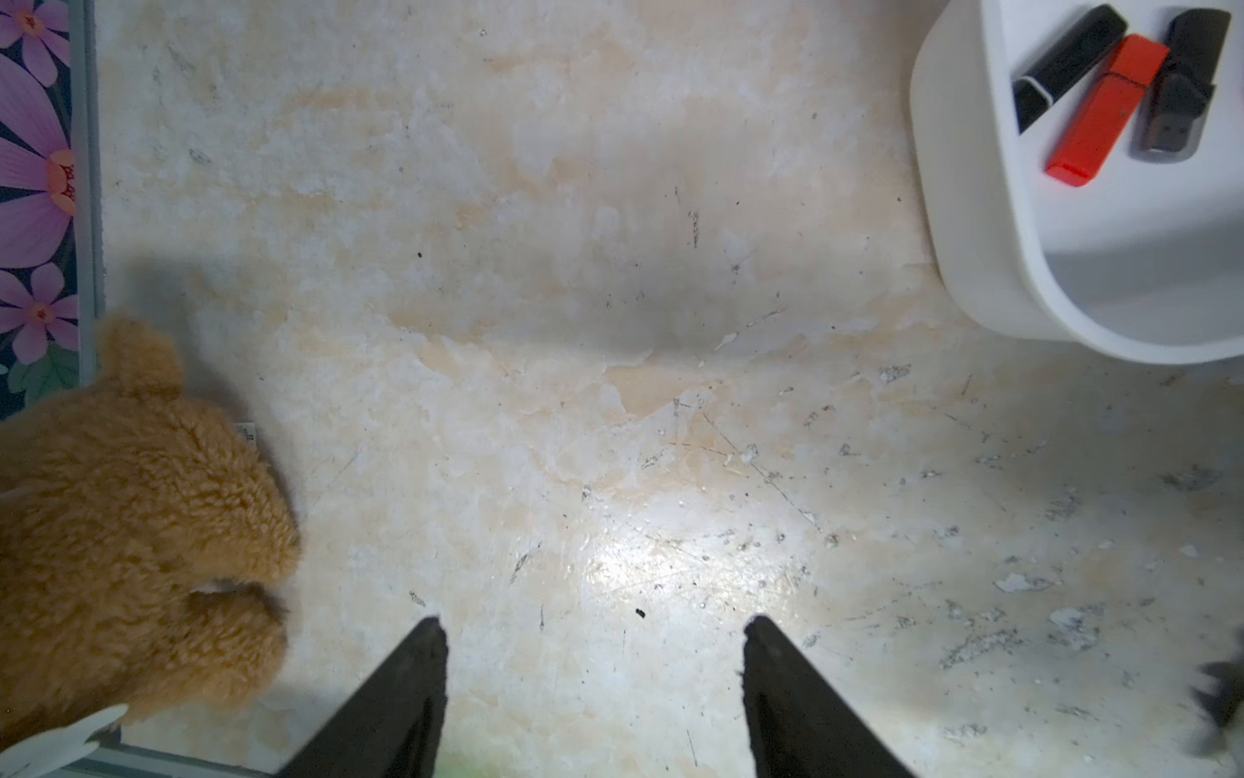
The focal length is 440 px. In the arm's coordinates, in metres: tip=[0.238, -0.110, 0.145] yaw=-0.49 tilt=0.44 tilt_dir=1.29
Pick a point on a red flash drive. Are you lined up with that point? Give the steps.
Red flash drive: at (1116, 95)
Spot straight below the gripper: (636, 480)
Error right in the image: about 0.205 m
Error up in the image: about 0.162 m
Image right, in the arm's axes = (cos(yaw), sin(yaw)) = (cos(-0.49), sin(-0.49)) = (0.882, -0.471)
Image up, in the arm's axes = (-sin(yaw), cos(yaw)) = (0.471, 0.882)
Move = error right * image right + error up * image up = 0.205 * (0.882, -0.471) + 0.162 * (0.471, 0.882) = (0.257, 0.046) m
Target = tip + move = (0.238, -0.110) + (0.257, 0.046) = (0.495, -0.064) m
Length of the move = sqrt(0.257^2 + 0.046^2) = 0.261 m
Lined up (within 0.02 m)? 0.261 >= 0.02, so no
